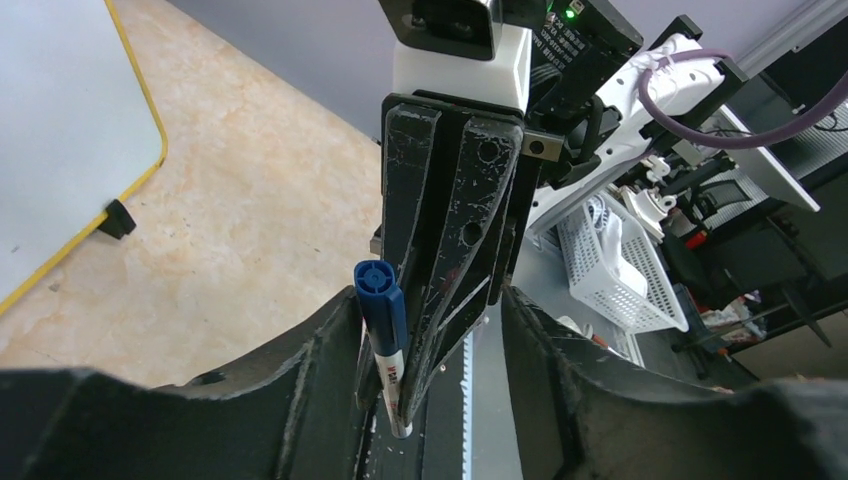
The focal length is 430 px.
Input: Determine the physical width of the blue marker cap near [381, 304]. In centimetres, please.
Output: roughly 1.3 cm
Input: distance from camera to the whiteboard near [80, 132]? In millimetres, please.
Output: The whiteboard near [80, 132] sits about 325 mm away.
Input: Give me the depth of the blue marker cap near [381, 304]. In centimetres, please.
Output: The blue marker cap near [381, 304] sits about 12.4 cm away.
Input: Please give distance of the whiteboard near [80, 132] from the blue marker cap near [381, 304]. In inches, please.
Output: Close to 13.3 in.
